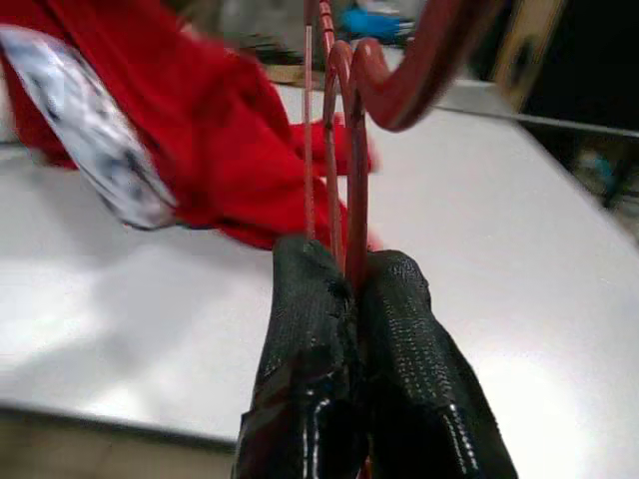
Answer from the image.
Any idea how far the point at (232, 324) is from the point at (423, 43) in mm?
244 mm.

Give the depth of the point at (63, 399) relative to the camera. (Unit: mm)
218 mm.

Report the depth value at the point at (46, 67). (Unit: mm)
274 mm.

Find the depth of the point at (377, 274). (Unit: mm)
78 mm.

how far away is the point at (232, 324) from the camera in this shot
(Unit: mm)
271 mm.

